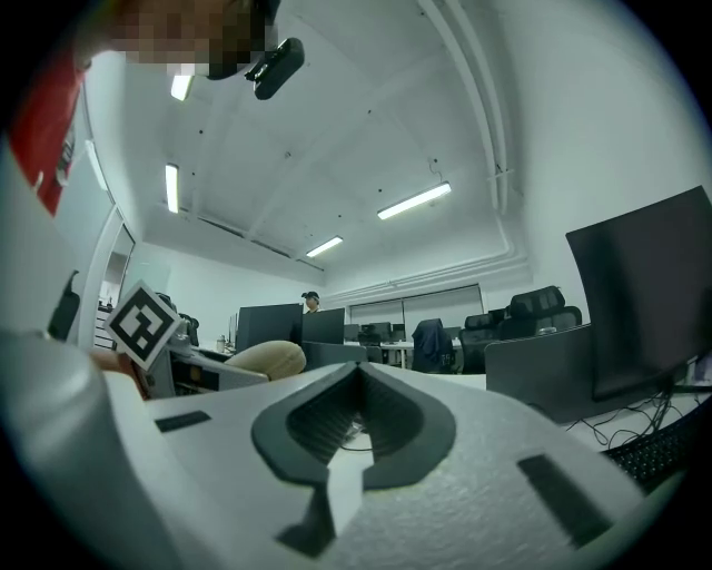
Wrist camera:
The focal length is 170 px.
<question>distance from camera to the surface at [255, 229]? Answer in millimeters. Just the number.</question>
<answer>3610</answer>
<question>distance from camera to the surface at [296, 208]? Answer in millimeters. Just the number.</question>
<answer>3201</answer>
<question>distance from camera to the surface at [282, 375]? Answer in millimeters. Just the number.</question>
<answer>192</answer>
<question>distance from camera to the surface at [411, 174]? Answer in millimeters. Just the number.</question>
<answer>2394</answer>
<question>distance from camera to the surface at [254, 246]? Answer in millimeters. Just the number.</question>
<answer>4194</answer>
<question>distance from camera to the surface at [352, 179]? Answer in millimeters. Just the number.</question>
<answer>2564</answer>
